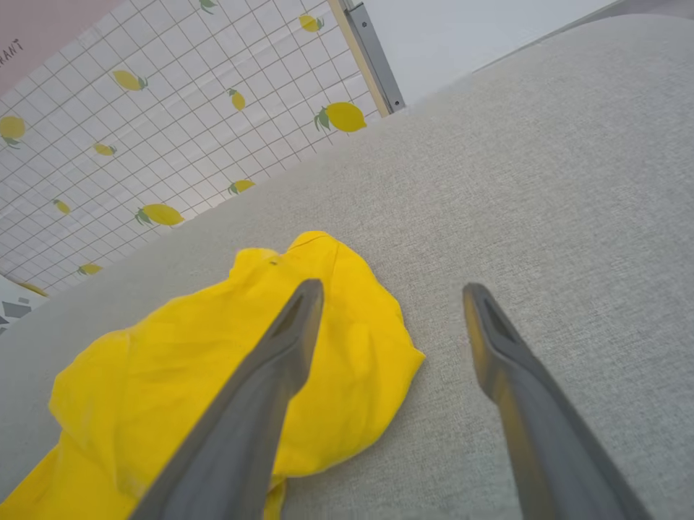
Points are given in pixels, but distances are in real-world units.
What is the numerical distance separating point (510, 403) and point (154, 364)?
168 millimetres

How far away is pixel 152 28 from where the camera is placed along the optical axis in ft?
2.44

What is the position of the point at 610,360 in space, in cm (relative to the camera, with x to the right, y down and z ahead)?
(11.9, 4.6, 15.0)

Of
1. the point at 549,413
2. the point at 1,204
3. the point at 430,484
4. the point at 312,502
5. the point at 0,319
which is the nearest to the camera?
the point at 549,413

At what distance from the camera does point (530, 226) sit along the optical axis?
21.0cm

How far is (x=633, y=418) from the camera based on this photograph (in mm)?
135

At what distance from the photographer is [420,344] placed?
196 mm

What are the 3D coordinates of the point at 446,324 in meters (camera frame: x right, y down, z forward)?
(0.057, 0.036, 0.196)

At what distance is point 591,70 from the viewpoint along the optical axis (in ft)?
0.94

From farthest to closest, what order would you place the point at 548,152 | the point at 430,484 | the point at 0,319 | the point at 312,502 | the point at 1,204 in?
the point at 0,319 > the point at 1,204 > the point at 548,152 > the point at 312,502 > the point at 430,484

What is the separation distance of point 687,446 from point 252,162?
961 millimetres

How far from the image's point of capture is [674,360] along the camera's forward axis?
139mm

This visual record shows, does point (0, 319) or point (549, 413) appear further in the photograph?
point (0, 319)

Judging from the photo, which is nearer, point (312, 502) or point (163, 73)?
point (312, 502)

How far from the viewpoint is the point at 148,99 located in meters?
0.83

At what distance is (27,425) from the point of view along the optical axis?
339mm

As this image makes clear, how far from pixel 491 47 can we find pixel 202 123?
0.78 metres

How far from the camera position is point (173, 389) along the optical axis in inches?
6.94

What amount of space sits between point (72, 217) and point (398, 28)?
1005 mm

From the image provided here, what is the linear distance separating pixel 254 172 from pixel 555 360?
3.010ft

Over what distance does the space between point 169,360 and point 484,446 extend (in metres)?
0.15

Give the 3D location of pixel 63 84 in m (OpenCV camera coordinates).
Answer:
(-0.604, -0.378, 0.801)

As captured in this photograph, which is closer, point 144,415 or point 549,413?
point 549,413
